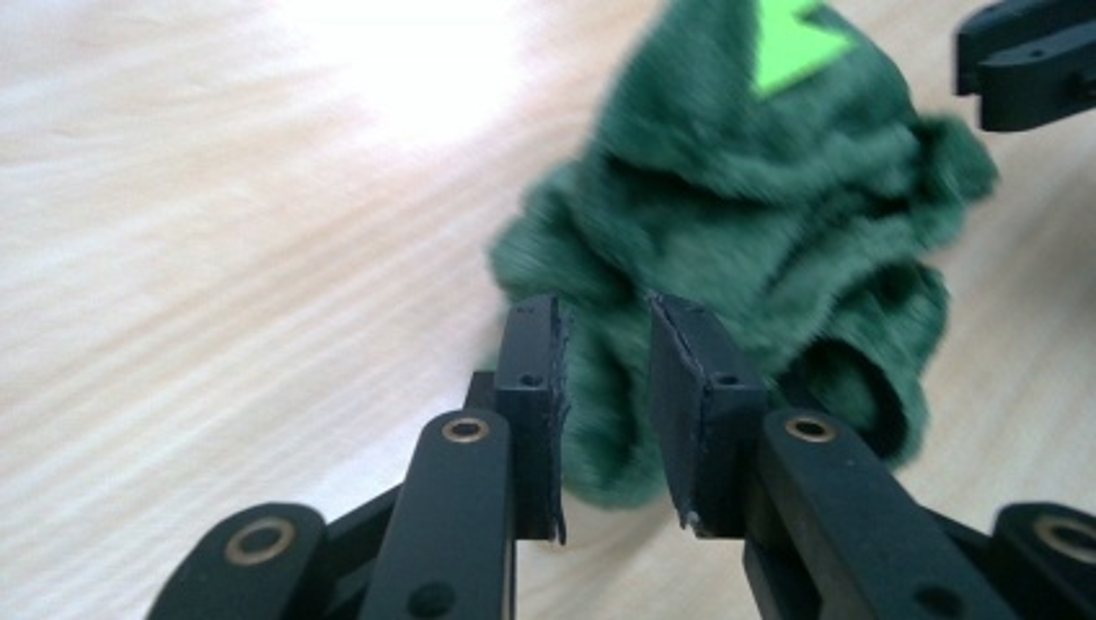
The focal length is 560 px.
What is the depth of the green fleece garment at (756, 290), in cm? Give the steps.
Physical size ≈ 12.2 cm
Opposite edges: (578, 158), (926, 417)
Size in pixels = √((926 − 578)² + (417 − 158)²) = 434 px
Depth = focal length × physical size / size in pixels = 560 × 12.2 / 434 = 15.7 cm
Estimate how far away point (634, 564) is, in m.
0.162
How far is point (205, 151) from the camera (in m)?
0.220
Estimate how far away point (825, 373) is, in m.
0.172
